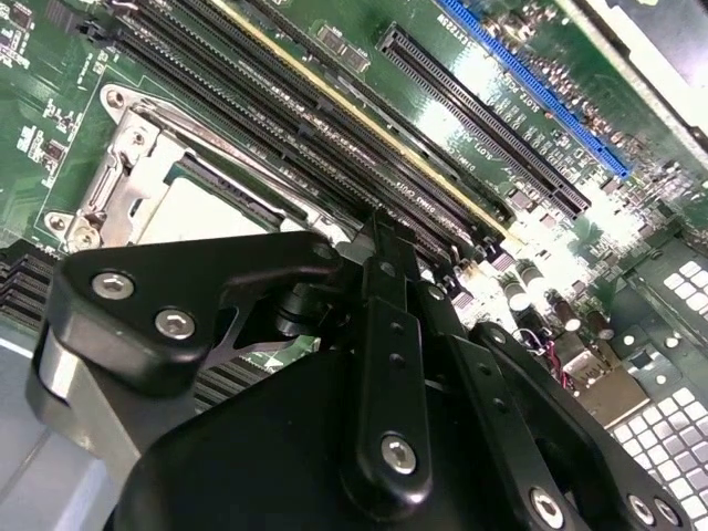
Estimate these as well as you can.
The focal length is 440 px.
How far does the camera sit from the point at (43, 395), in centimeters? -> About 7.6 centimeters
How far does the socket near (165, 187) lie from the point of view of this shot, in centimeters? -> About 15.0 centimeters
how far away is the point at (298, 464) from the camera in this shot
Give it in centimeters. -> About 6.2 centimeters
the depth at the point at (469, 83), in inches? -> About 5.5 inches
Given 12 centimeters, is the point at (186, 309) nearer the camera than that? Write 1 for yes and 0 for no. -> 1
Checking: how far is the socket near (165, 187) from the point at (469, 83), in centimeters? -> About 10.7 centimeters
